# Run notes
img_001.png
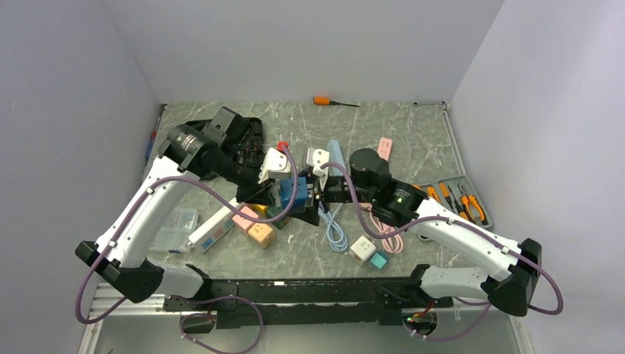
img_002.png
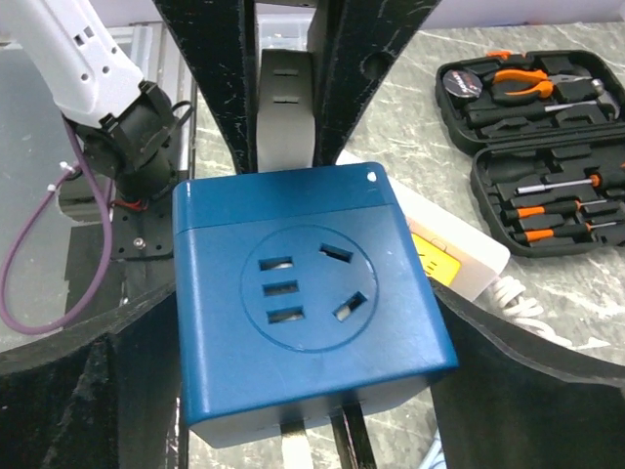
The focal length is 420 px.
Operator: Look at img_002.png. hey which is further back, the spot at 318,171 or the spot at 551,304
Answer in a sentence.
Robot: The spot at 551,304, it's more distant.
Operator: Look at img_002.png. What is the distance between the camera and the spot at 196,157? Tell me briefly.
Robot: Estimated at 538 millimeters.
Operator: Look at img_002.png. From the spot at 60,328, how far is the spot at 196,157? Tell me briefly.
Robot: Close to 244 millimeters.
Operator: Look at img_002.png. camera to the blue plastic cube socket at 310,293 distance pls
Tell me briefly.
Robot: Depth: 95 millimeters.
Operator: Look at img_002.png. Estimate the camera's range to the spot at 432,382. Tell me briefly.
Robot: 99 millimeters from the camera.
